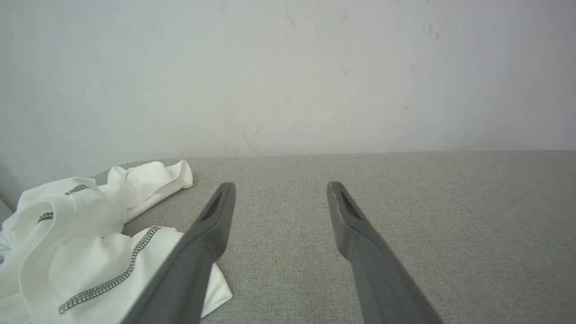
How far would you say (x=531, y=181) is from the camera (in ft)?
1.105

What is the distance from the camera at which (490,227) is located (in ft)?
0.855

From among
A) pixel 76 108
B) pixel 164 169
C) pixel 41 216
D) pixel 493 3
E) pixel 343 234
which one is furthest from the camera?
pixel 76 108

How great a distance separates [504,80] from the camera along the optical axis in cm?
50.3

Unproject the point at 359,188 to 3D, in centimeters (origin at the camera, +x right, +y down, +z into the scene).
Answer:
(10.5, 3.9, 33.8)

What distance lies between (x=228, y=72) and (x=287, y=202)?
0.340m

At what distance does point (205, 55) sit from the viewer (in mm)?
491

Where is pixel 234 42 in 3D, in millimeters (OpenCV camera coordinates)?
(-109, -243, 477)

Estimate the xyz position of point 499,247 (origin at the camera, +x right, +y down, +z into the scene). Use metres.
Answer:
(0.231, 0.093, 0.236)

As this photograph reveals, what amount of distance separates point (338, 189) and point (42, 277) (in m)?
0.244

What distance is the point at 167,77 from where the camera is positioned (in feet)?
1.690

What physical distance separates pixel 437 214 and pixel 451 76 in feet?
1.240

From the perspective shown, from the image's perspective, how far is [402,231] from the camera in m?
0.262

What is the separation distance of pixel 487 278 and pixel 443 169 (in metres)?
0.206

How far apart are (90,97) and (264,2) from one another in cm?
45.9

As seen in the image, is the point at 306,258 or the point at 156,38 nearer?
the point at 306,258

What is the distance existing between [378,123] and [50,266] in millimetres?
596

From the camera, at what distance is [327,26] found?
45.9 cm

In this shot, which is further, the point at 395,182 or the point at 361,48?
the point at 361,48

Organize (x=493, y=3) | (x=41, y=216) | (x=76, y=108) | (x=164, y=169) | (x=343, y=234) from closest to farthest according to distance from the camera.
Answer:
(x=343, y=234) → (x=41, y=216) → (x=164, y=169) → (x=493, y=3) → (x=76, y=108)

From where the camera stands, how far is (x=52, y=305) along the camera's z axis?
0.516 ft

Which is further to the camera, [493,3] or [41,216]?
[493,3]

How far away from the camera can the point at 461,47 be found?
18.58 inches
